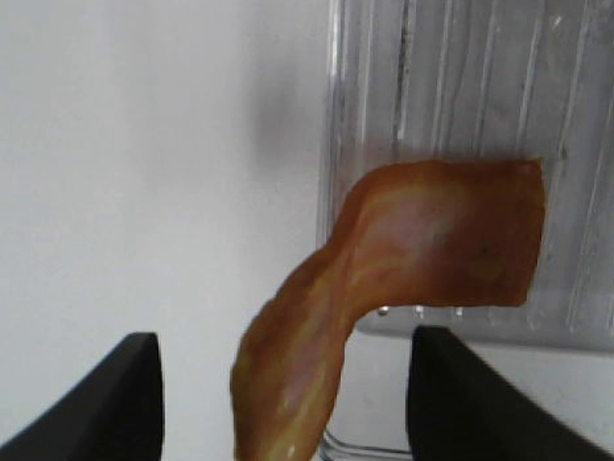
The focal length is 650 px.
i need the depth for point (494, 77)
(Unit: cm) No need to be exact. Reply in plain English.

The range from the camera to point (494, 77) is 17 cm.

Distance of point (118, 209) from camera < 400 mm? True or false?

true

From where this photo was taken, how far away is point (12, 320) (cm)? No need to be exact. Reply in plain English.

From the viewpoint of this photo, point (12, 320) is 21 cm away.

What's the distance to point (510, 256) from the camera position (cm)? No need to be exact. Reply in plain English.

The estimated depth of point (510, 256) from the camera is 18 cm.

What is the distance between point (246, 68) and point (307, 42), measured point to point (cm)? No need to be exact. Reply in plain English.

The direct distance between point (246, 68) and point (307, 42) works out to 2 cm.

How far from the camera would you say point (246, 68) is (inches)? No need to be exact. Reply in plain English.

The distance between the lens and point (246, 68) is 7 in.

